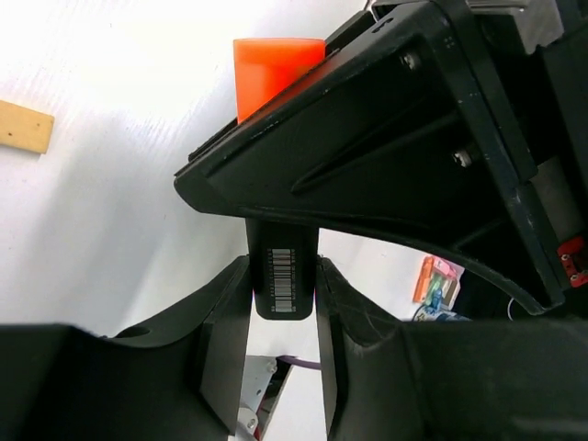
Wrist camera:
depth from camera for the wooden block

19.3 cm

